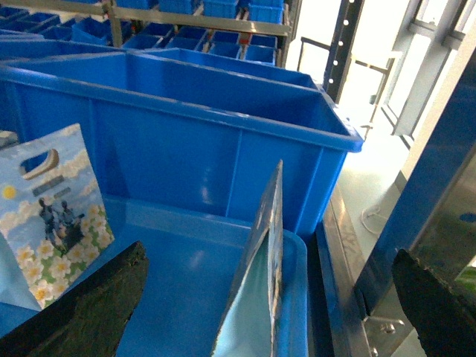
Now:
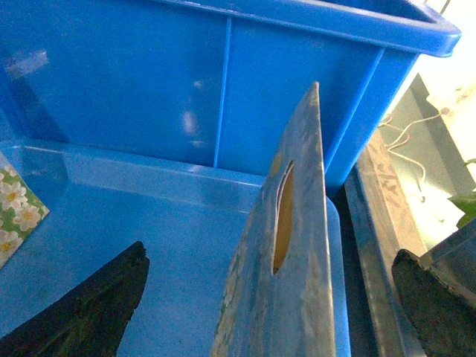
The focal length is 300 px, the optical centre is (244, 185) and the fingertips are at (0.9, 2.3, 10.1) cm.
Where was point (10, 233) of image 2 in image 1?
[94, 247]
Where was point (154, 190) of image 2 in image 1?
[182, 230]
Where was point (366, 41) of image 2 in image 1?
[313, 144]
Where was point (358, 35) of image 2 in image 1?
[308, 141]
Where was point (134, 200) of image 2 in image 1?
[169, 236]
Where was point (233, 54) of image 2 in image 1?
[241, 150]
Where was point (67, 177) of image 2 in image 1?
[126, 219]
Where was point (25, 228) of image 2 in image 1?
[101, 246]
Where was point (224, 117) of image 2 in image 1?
[234, 187]
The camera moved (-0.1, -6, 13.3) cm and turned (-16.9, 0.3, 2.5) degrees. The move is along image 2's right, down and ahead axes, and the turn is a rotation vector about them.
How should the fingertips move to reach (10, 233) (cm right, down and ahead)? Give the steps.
Match in image 1: (94, 247)
Lens distortion: small
With the camera's turn undone = (94, 247) rotated by (16.9, -0.3, -2.5) degrees = (96, 164)
Disparity in x = 96 - 10 = 86 px
Pixels from centre = 96 - 244 = -148 px
Depth = (focal length * move right - pixels from centre * move ahead) / disparity = (300 * (-0.1) - (-148) * 13.3) / 86 = (-30 - (-1968.4)) / 86 = 1938.4 / 86 = 22.5 cm
Right of the camera ~ -17.7 cm
Down from the camera ~ 3.7 cm
Offset = (right, down, depth) - fingertips = (-17.7, 3.7, 22.5) - (0.9, 2.3, 10.1) = (-18.6, 1.4, 12.4) cm
Between the fingers? no
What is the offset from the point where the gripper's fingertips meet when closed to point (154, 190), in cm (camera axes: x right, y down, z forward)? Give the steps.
Match in image 1: (182, 230)
Lens distortion: small
With the camera's turn undone = (182, 230) rotated by (16.9, -0.3, -2.5) degrees = (181, 144)
Disparity in y = 144 - 190 = -46 px
Pixels from centre = 144 - 185 = -41 px
Depth = (focal length * move down - pixels from centre * move ahead) / disparity = (300 * (-6) - (-41) * 13.3) / (-46) = (-1800 - (-545.3)) / (-46) = -1254.7 / (-46) = 27.3 cm
Right of the camera = (x - centre x) * depth / focal length = (154 - 244) * 27.3 / 300 = -8.2 cm
Down from the camera = (y - centre y) * depth / focal length = (190 - 185) * 27.3 / 300 = 0.5 cm
Offset = (right, down, depth) - fingertips = (-8.2, 0.5, 27.3) - (0.9, 2.3, 10.1) = (-9.1, -1.8, 17.2) cm
Between the fingers? no
